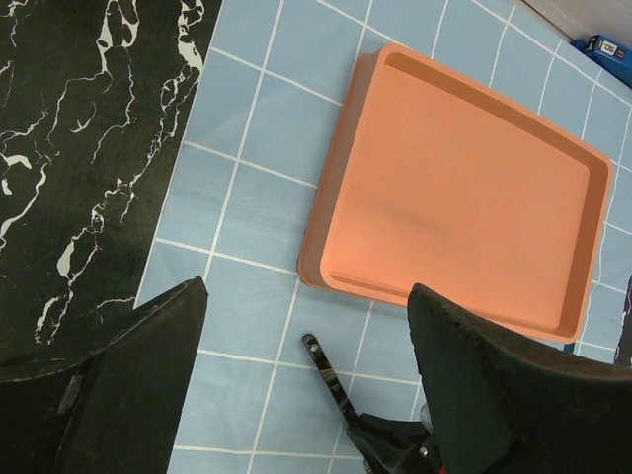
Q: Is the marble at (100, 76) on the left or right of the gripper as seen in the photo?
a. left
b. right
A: a. left
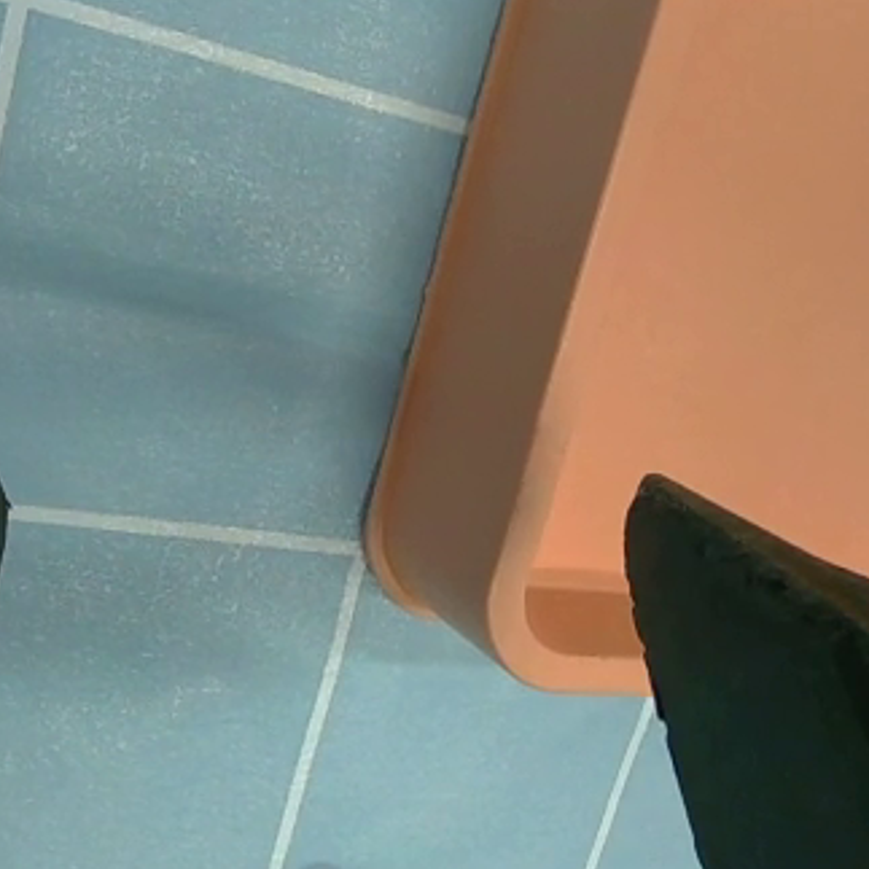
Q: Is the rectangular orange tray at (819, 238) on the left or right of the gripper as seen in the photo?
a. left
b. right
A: b. right
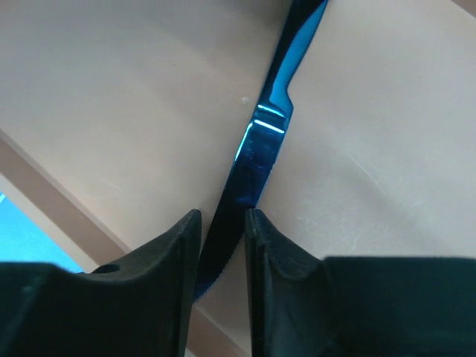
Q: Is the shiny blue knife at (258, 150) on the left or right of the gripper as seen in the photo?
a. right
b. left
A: a. right
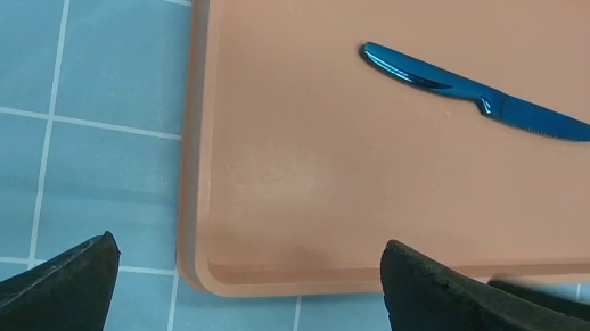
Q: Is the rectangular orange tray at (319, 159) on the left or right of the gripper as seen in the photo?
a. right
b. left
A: a. right
